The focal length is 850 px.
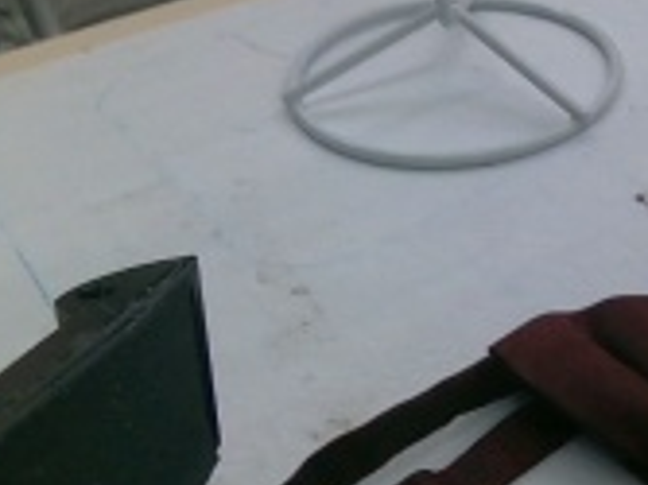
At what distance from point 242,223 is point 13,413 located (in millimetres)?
229

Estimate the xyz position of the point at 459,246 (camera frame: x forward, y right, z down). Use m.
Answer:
(0.266, 0.043, 0.001)

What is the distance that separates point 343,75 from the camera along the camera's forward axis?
36.5 cm

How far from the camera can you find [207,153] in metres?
0.33

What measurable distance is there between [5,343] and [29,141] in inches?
4.58

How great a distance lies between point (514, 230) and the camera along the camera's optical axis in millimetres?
268

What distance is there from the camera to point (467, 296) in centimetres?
24.7

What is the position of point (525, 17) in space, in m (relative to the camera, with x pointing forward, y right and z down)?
(0.384, 0.094, -0.106)

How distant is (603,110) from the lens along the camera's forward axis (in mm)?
309

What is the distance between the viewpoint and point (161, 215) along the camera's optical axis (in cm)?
30.6

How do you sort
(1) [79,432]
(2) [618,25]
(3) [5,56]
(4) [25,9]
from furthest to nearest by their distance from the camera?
(4) [25,9] > (3) [5,56] > (2) [618,25] > (1) [79,432]

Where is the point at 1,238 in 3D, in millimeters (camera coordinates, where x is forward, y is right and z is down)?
(311, -103, -1)

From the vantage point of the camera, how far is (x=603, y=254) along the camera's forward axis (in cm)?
25.1

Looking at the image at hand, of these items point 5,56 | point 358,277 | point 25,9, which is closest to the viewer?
point 358,277

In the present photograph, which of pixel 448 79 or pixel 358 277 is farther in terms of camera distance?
pixel 448 79

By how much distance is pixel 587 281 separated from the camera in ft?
0.80

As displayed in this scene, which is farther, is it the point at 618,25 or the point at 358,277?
the point at 618,25

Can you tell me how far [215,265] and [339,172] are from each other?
58mm

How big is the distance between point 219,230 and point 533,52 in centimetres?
16.0

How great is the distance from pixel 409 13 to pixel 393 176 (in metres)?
0.13

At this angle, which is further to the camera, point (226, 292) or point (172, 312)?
point (226, 292)

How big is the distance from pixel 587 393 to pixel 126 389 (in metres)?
0.13

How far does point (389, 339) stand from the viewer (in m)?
0.24
